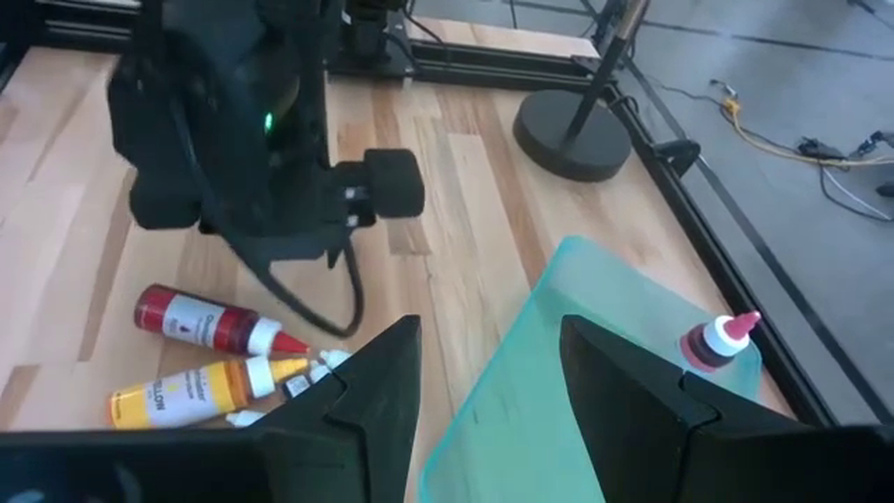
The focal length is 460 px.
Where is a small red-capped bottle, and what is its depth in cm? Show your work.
Location: (715, 341)
Opposite edges: (685, 358), (757, 322)
Span in the image = √((757 - 685)² + (358 - 322)²) = 80 px
Actual span ≈ 5.7 cm
Distance from the camera = focal length × actual span / span in the image = 460 × 5.7 / 80 = 32.8 cm
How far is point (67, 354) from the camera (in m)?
0.315
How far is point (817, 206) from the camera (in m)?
2.224
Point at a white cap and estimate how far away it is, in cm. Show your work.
Location: (268, 327)
Opposite edges: (255, 353), (270, 319)
Span in the image = √((270 - 255)² + (353 - 319)²) = 37 px
Actual span ≈ 2.6 cm
Distance from the camera = focal length × actual span / span in the image = 460 × 2.6 / 37 = 32.3 cm
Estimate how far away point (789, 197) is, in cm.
222.4
